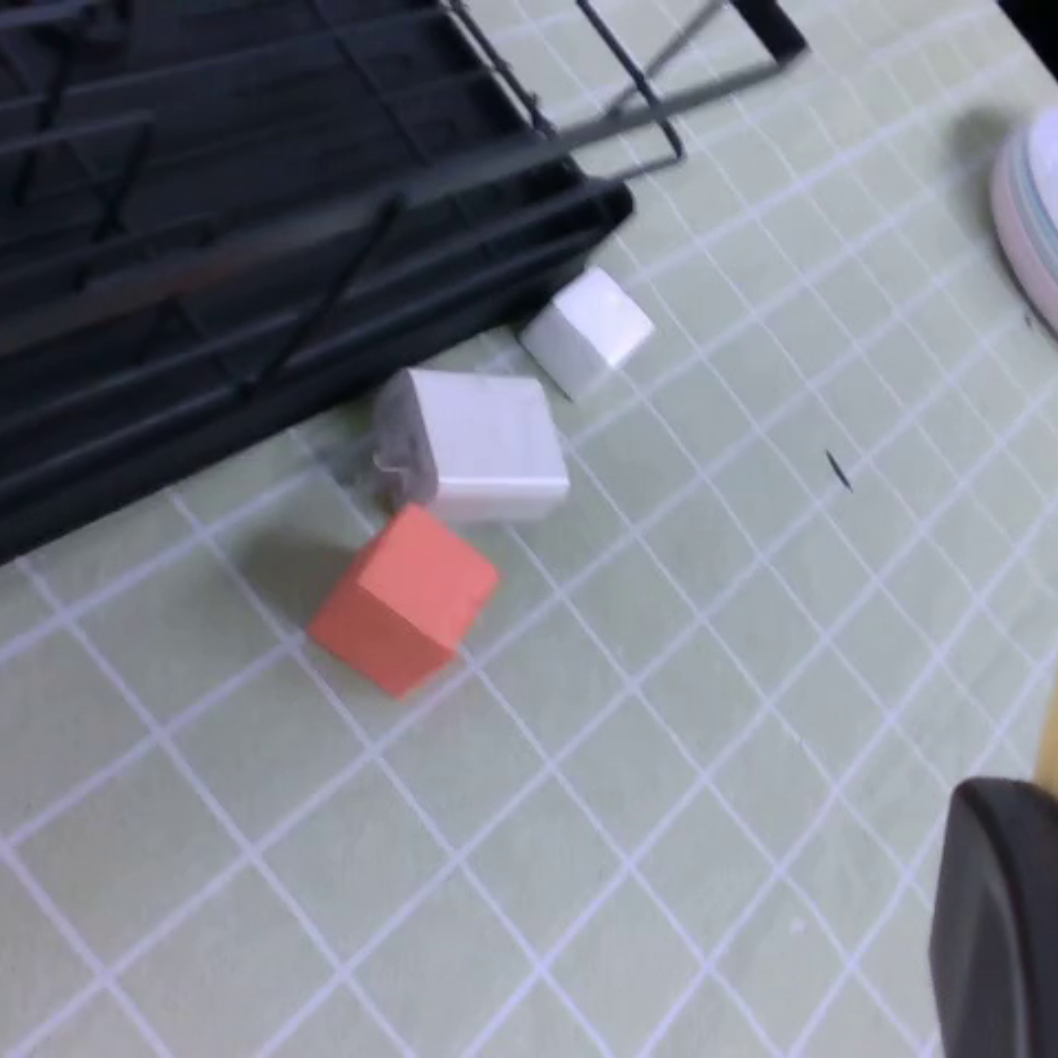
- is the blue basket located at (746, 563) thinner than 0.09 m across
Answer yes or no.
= no blue basket visible
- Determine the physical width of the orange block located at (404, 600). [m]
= 0.036
